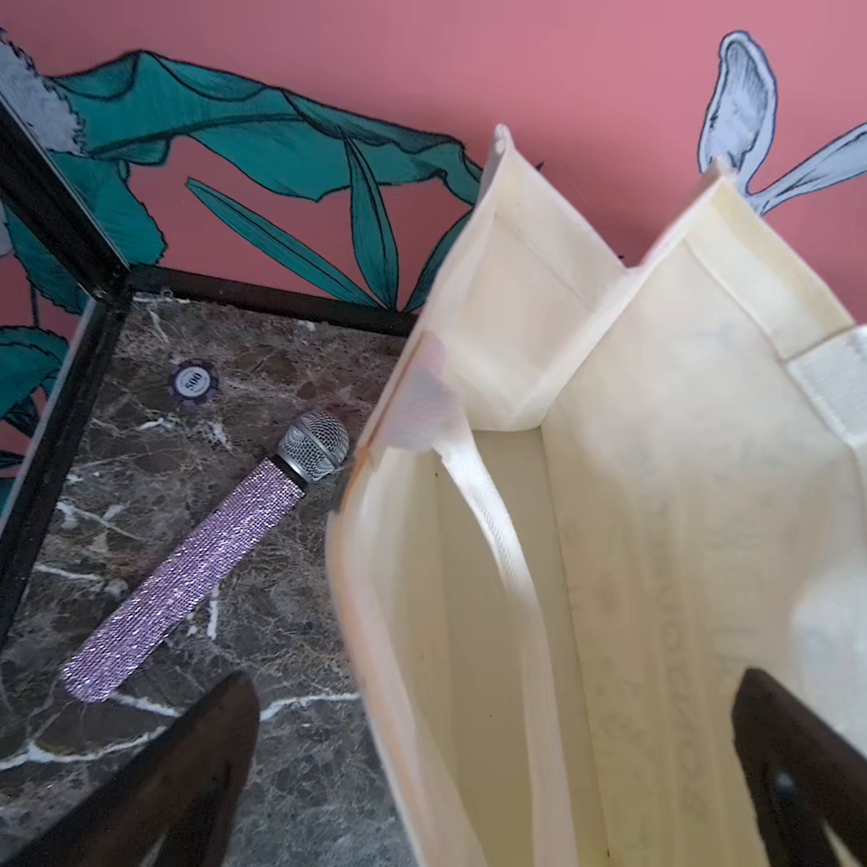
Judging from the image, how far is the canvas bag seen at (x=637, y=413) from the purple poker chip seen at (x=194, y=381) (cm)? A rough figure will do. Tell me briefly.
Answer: approx 38cm
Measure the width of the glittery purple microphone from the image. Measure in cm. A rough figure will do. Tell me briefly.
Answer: The glittery purple microphone: about 4cm.
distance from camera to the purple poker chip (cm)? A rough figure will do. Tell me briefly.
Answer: Around 43cm.
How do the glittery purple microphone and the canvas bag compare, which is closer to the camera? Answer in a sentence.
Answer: That's the canvas bag.
